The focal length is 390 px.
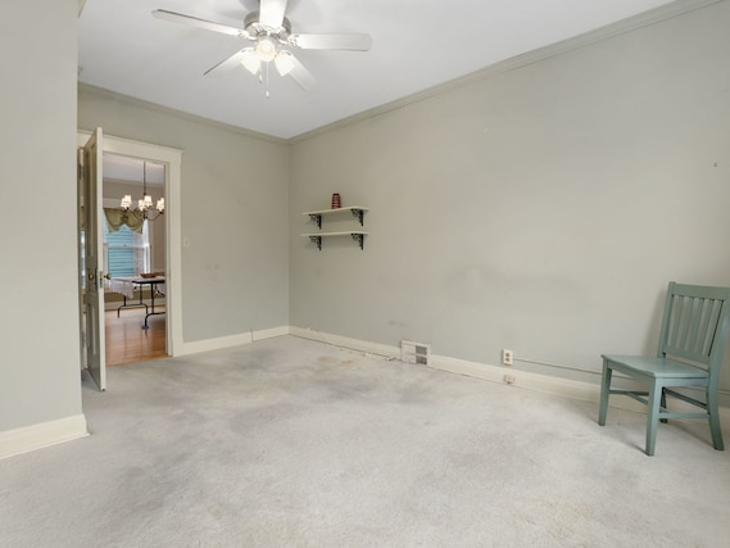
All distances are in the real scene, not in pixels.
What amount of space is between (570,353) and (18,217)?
12.0 ft

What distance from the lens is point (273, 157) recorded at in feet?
16.5

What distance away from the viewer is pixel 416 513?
5.30 ft

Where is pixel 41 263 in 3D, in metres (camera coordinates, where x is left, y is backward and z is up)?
(1.81, -2.11, 0.06)

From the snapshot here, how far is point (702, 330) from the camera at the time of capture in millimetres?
2354

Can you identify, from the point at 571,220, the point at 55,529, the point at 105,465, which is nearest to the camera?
the point at 55,529

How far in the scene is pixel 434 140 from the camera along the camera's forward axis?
3.69 meters

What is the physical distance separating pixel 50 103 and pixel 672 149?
3.76 meters

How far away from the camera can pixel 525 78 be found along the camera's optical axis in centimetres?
313

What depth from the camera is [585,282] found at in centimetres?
289

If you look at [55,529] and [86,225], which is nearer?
[55,529]

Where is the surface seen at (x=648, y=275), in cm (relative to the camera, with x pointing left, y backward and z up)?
(-188, -265, -1)

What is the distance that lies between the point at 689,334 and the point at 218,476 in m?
2.80

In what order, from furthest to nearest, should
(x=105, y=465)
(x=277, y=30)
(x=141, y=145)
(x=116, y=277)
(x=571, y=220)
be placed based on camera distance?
(x=116, y=277) > (x=141, y=145) > (x=571, y=220) > (x=277, y=30) > (x=105, y=465)

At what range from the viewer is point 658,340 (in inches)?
101

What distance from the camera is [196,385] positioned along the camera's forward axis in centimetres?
318

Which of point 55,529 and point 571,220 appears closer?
point 55,529

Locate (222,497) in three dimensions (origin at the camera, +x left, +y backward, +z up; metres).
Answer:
(0.63, -1.70, -0.99)

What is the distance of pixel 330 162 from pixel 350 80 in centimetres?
130

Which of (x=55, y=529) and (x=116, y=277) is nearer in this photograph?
(x=55, y=529)

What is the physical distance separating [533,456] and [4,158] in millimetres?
3222

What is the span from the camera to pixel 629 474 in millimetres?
1946

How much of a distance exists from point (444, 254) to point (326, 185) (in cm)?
184
